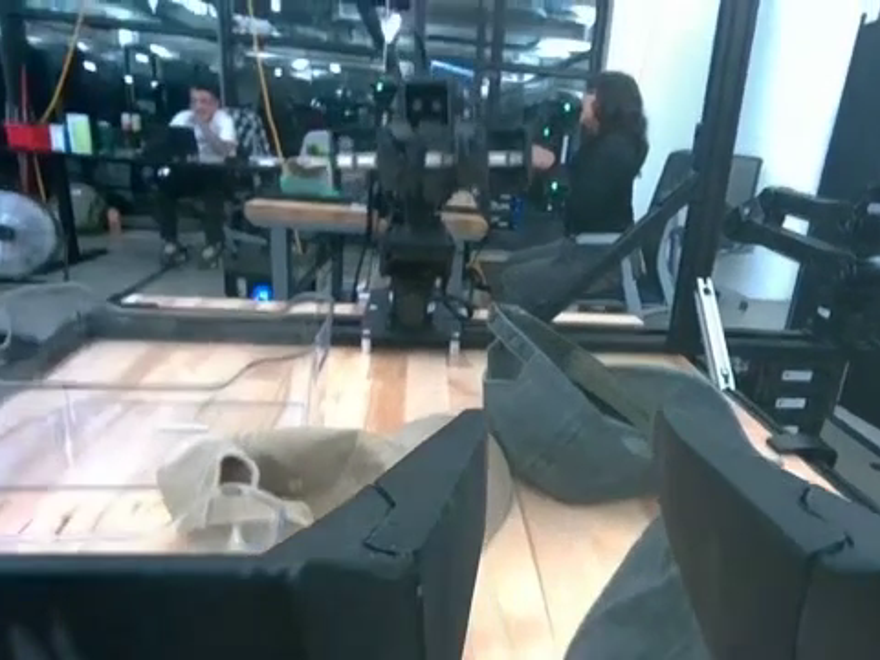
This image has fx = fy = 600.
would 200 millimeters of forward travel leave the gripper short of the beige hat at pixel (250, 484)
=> No.
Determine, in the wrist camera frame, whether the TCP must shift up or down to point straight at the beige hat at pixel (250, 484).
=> Move the hand down.
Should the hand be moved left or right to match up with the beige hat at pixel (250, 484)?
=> That's left.
